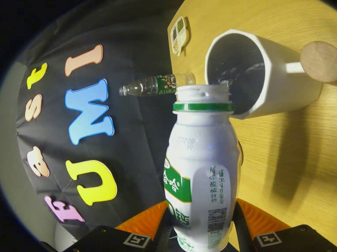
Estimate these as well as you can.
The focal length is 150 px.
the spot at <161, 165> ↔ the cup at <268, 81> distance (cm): 73.0
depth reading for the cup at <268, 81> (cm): 6.1
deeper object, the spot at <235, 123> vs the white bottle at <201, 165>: spot at <235, 123>
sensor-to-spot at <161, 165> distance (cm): 73.5
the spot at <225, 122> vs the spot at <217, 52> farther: spot at <217, 52>
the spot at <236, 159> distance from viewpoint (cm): 8.1
